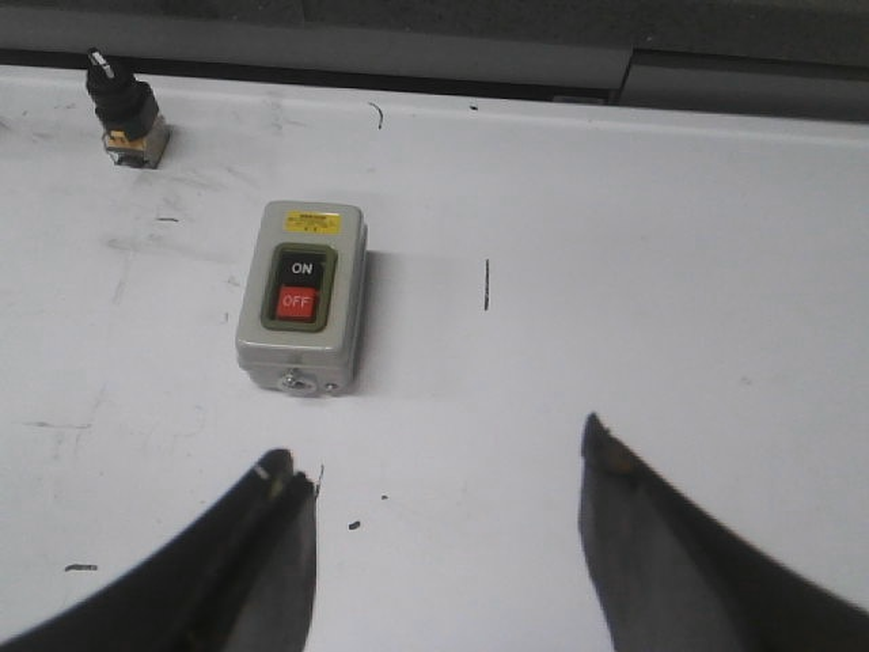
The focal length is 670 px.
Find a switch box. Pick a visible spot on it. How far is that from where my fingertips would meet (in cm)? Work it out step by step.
Where the fingertips would meet: pixel (447, 493), depth ≈ 11.7 cm
Switch box: pixel (296, 333), depth ≈ 33.2 cm
Forward = object depth - fingertip depth = 33.2 - 11.7 = 21.5 cm
Right of the fingertips ≈ -6.9 cm
Down from the fingertips ≈ -2.0 cm
Straight-line distance = √(forward² + right² + down²) = √(21.5² + (-6.9)² + (-2.0)²) = 22.7 cm
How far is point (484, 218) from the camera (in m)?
0.438
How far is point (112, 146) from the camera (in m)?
0.433
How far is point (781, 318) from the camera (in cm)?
40.5
